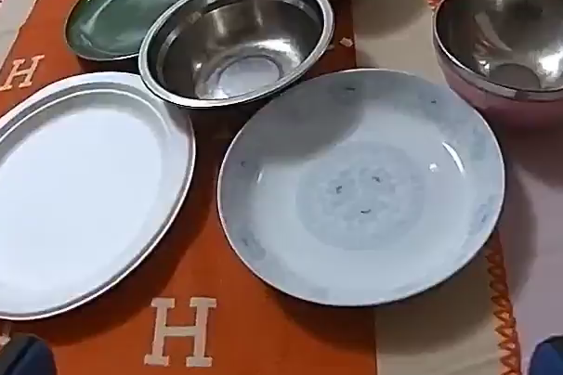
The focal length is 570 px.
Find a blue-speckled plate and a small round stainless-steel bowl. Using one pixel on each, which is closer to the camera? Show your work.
Blue-speckled plate: at (360, 190), depth ≈ 36.5 cm
Small round stainless-steel bowl: at (241, 39), depth ≈ 47.4 cm
Depths: 36.5 < 47.4
Closer to the camera: blue-speckled plate
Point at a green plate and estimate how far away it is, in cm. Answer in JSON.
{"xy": [122, 6], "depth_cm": 55.6}
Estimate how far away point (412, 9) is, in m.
0.473
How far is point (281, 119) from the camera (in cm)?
39.0
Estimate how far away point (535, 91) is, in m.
0.316
